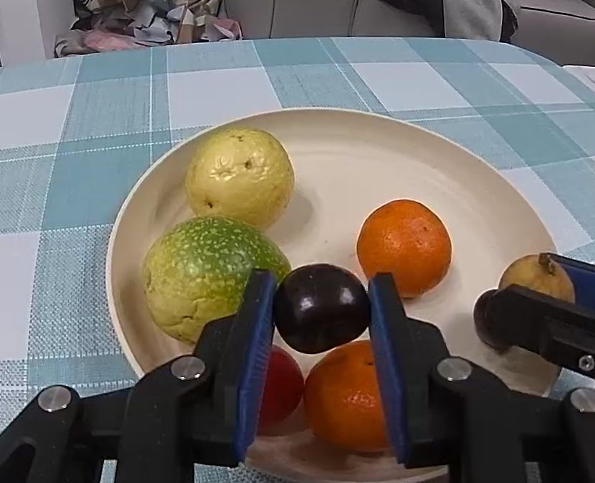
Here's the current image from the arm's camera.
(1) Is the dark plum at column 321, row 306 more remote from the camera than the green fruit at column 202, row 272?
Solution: no
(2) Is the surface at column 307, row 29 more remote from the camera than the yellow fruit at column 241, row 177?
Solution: yes
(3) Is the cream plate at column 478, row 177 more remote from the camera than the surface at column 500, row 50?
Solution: no
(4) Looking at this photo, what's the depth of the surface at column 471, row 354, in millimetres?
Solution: approximately 171 millimetres
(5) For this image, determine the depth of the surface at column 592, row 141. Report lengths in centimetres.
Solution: approximately 30 centimetres
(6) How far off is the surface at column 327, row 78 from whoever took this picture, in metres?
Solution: approximately 0.32 metres
